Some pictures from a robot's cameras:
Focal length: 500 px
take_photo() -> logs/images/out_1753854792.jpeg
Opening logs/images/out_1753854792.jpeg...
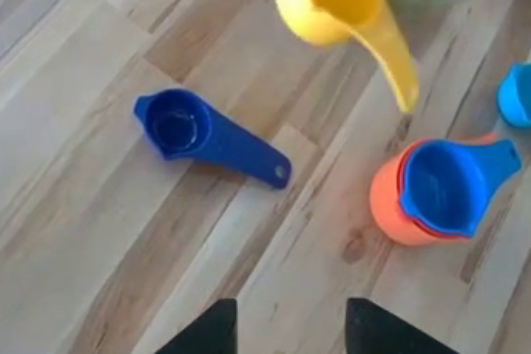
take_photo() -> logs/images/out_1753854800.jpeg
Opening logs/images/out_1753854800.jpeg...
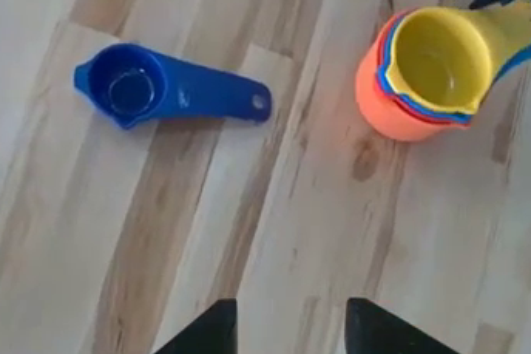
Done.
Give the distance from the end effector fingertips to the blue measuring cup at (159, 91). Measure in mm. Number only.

268

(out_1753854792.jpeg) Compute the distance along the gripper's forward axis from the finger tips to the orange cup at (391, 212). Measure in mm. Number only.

280

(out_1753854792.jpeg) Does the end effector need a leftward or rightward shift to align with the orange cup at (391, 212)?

right

